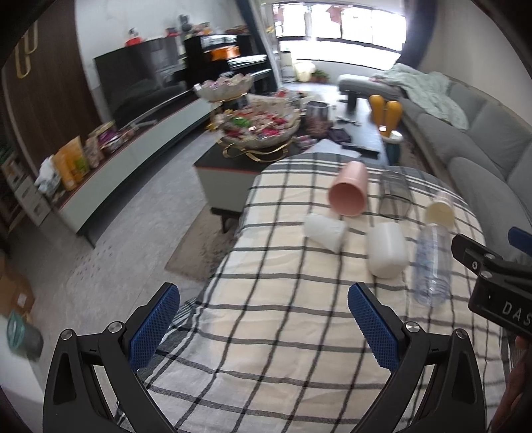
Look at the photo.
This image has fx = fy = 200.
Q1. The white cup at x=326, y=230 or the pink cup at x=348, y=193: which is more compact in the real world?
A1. the white cup

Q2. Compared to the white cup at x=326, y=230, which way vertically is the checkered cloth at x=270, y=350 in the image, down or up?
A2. down

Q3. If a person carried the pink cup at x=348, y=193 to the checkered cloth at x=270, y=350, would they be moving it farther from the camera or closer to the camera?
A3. closer

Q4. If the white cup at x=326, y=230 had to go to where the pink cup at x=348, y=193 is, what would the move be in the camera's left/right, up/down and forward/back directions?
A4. 0.060 m right, then 0.066 m up, then 0.048 m forward

